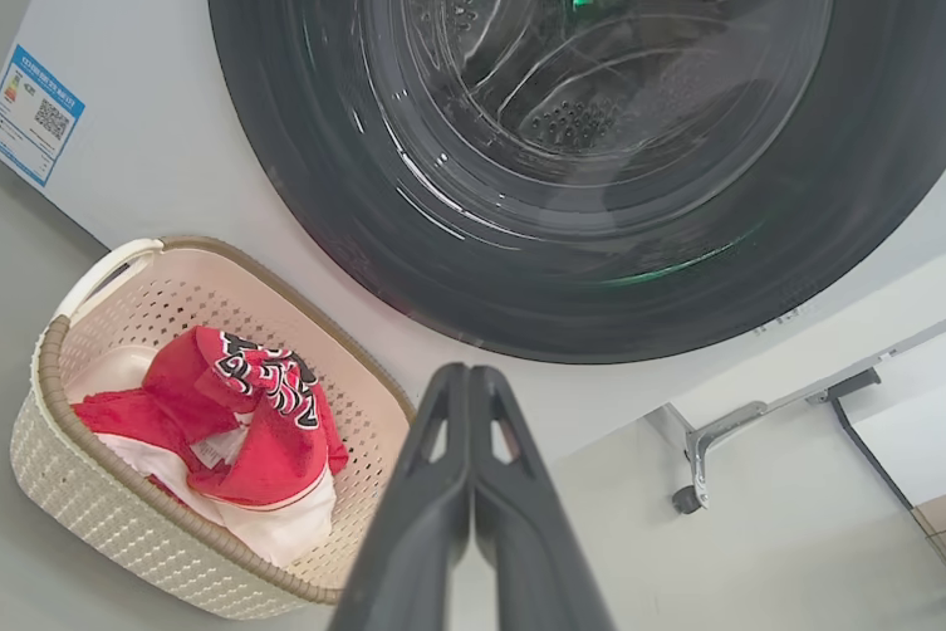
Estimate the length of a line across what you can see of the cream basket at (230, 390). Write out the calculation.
Real size: about 23.0 cm
Edges: (133, 572), (287, 287)
Size in pixels = sqrt((287 - 133)^2 + (572 - 287)^2) = 324 px
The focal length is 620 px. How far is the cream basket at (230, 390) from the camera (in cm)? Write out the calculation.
Distance from the camera = focal length * real size / size in pixels = 620 * 23.0 / 324 = 44.0 cm
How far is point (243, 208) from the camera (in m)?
0.498
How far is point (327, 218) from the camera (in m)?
0.445
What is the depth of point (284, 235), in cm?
50.3
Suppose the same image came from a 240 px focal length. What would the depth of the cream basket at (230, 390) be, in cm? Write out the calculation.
Distance from the camera = focal length * real size / size in pixels = 240 * 23.0 / 324 = 17.0 cm
